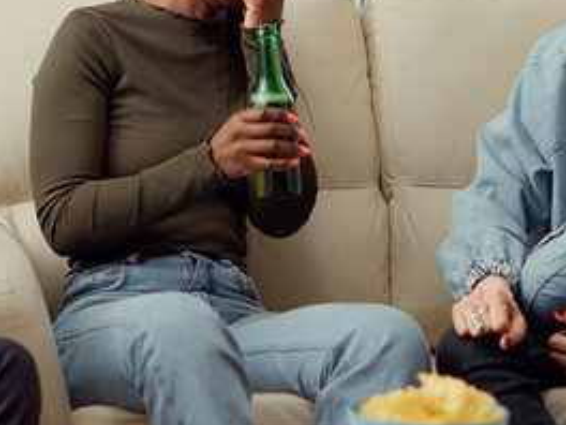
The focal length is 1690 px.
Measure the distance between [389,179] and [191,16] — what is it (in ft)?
1.61

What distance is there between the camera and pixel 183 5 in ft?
7.95

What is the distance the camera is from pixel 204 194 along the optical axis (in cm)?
223

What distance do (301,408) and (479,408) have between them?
0.63 metres

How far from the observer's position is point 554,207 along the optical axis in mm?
2421

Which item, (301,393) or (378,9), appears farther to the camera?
(378,9)

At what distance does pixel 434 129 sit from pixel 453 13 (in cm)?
19

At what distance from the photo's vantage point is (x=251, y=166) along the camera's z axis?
85.9 inches

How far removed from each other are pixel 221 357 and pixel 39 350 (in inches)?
9.1

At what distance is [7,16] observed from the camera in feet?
8.50

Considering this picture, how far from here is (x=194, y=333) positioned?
6.70ft

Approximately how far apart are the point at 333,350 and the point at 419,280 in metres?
0.55

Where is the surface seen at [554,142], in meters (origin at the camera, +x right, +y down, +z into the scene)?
(0.39, -0.10, 2.41)

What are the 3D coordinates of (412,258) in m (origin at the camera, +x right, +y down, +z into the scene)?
(0.21, 0.07, 2.70)

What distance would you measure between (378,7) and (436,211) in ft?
1.17

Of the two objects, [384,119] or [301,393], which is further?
[384,119]

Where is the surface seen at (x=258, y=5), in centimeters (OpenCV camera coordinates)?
(-3, -28, 231)

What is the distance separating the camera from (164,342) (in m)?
2.04

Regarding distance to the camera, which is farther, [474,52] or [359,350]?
[474,52]

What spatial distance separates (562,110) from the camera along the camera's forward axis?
242 cm

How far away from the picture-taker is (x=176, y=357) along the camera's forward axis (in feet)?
6.65
